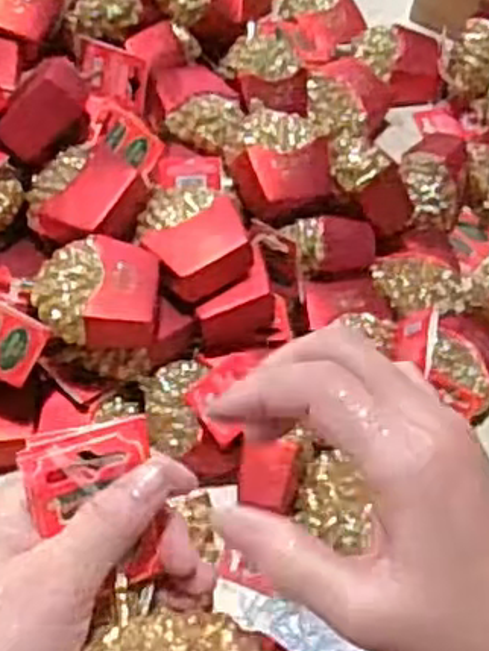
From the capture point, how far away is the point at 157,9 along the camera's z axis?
0.763 metres

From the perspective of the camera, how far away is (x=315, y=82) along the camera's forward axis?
2.680 feet

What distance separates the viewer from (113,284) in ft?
1.936

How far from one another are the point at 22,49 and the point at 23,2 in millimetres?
35

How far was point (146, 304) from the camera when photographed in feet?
1.943

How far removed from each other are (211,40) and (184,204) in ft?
0.720

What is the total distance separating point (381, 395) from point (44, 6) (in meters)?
0.547

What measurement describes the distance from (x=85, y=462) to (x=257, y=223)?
0.396 m

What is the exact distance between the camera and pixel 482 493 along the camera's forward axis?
0.938 feet

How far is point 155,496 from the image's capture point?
31.6cm

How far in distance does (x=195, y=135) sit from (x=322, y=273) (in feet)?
0.492

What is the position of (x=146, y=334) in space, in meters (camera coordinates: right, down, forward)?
(-0.064, 0.006, 0.591)

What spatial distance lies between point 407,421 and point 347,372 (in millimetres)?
26

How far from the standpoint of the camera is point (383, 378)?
0.304 m

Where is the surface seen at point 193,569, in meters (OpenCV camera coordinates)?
(-0.019, 0.090, 0.334)

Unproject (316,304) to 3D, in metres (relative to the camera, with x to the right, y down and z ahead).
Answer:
(0.054, -0.015, 0.697)

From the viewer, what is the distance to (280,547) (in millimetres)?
287

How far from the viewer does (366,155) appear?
70.2cm
